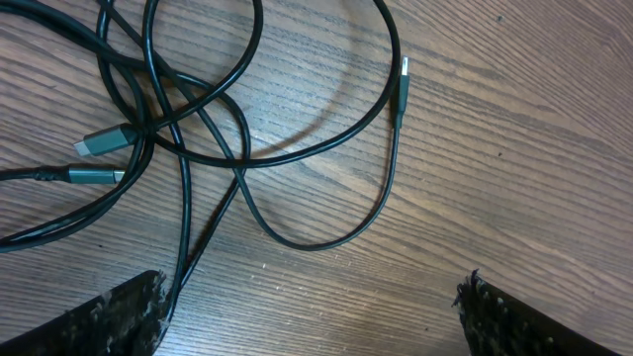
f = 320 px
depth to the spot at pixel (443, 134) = 25.8 cm
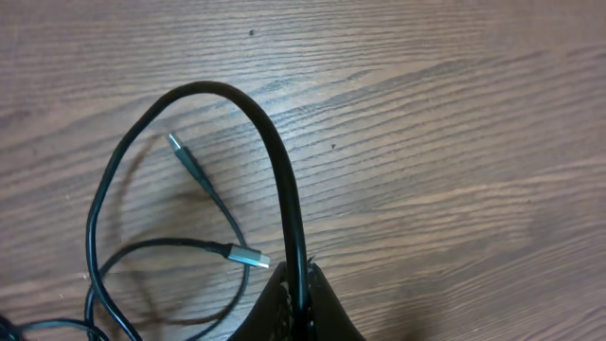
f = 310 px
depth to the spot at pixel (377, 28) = 26.8 cm
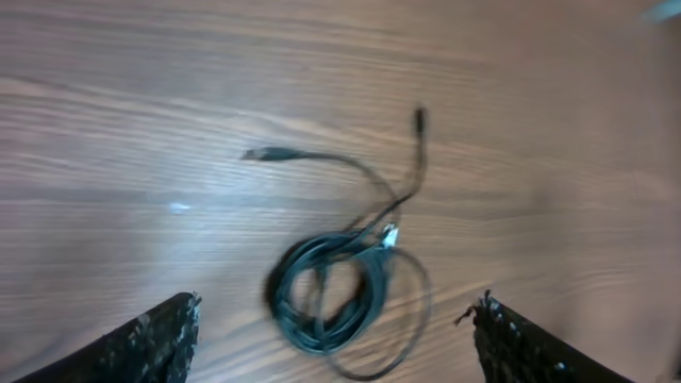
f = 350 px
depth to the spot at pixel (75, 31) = 24.0 cm
